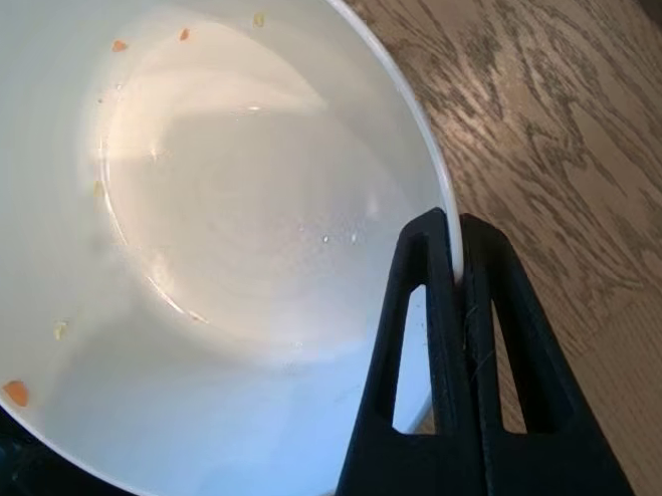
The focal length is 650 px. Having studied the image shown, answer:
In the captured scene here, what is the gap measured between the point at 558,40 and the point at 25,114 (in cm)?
50.6

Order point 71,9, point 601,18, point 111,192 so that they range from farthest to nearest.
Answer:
point 601,18
point 111,192
point 71,9

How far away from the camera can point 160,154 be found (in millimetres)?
181

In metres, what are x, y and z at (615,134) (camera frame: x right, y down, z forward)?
(0.260, -0.104, 0.567)

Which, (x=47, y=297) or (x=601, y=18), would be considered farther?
(x=601, y=18)

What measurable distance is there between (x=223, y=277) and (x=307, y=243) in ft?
0.096

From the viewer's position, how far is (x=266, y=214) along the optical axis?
0.591 feet

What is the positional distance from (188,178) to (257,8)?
0.053 meters

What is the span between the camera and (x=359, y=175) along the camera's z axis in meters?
0.166

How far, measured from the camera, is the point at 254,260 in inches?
7.33

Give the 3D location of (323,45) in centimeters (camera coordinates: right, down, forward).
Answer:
(-0.1, -4.6, 14.9)

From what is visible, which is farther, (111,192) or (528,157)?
(528,157)

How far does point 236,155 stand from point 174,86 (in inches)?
0.90

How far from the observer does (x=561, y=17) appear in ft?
1.831

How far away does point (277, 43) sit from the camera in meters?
0.156

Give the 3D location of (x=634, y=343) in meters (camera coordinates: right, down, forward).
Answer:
(0.292, 0.092, 0.593)

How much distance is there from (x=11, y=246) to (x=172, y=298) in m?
0.044

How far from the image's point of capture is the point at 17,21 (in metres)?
0.150

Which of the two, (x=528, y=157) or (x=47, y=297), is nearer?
(x=47, y=297)

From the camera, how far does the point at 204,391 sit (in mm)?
185

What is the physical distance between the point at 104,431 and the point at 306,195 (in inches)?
3.11

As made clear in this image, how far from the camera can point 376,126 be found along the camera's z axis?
15.7 centimetres

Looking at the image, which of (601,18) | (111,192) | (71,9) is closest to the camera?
(71,9)
